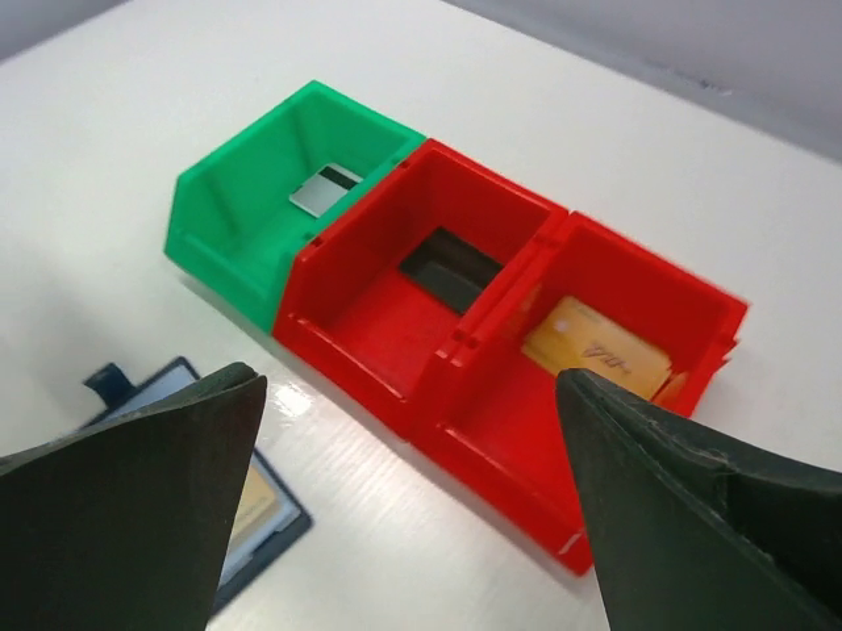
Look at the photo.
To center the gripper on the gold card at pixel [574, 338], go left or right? Right
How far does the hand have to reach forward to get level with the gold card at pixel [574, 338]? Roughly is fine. 14 centimeters
